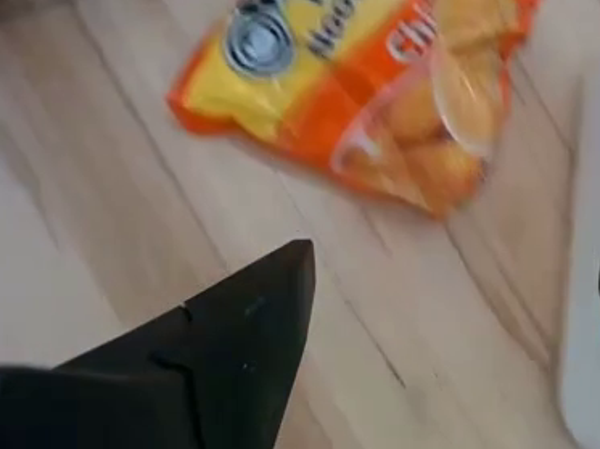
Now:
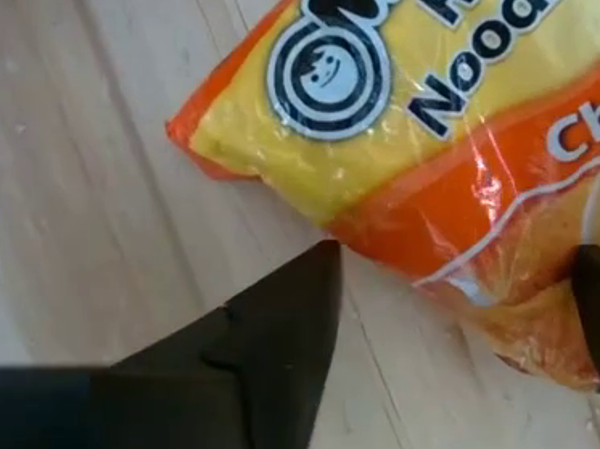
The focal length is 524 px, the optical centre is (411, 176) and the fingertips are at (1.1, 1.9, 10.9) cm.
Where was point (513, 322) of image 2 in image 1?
[400, 167]
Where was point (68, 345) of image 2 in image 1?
[117, 264]
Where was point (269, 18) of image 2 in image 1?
[217, 24]
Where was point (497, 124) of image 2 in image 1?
[355, 49]
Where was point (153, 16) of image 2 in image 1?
[139, 45]
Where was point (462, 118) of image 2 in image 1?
[336, 50]
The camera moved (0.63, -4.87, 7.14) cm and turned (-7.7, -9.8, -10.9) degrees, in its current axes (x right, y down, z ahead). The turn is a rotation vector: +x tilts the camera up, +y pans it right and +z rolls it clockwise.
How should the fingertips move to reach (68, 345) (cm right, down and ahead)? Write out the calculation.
Match in image 1: (117, 264)
Lens distortion: small
Corrected for the turn = (117, 264) rotated by (7.7, 9.8, 10.9) degrees = (223, 145)
Shift in y = 145 - 345 = -200 px
Pixels from centre = 145 - 176 = -31 px
Depth = (focal length * move down - pixels from centre * move ahead) / shift = (524 * (-4.87) - (-31) * 7.14) / (-200) = (-2551.88 - (-221.34)) / (-200) = -2330.54 / (-200) = 11.7 cm
Right of the camera = (x - centre x) * depth / focal length = (68 - 411) * 11.7 / 524 = -7.7 cm
Down from the camera = (y - centre y) * depth / focal length = (345 - 176) * 11.7 / 524 = 3.8 cm
From the fingertips = (right, down, depth) - fingertips = (-7.7, 3.8, 11.7) - (1.1, 1.9, 10.9) = (-8.8, 1.9, 0.8) cm
Is that point where the fingertips would close? no
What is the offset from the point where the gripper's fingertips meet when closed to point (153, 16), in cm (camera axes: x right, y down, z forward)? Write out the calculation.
Match in image 1: (139, 45)
Lens distortion: small
Corrected for the turn = (139, 45) rotated by (7.7, 9.8, 10.9) degrees = (269, -62)
Shift in x = 269 - 153 = 116 px
Pixels from centre = 269 - 411 = -142 px
Depth = (focal length * move right - pixels from centre * move ahead) / shift = (524 * 0.63 - (-142) * 7.14) / 116 = (330.12 - (-1013.88)) / 116 = 1344 / 116 = 11.6 cm
Right of the camera = (x - centre x) * depth / focal length = (153 - 411) * 11.6 / 524 = -5.7 cm
Down from the camera = (y - centre y) * depth / focal length = (16 - 176) * 11.6 / 524 = -3.5 cm
From the fingertips = (right, down, depth) - fingertips = (-5.7, -3.5, 11.6) - (1.1, 1.9, 10.9) = (-6.8, -5.4, 0.7) cm
Is that point where the fingertips would close? no
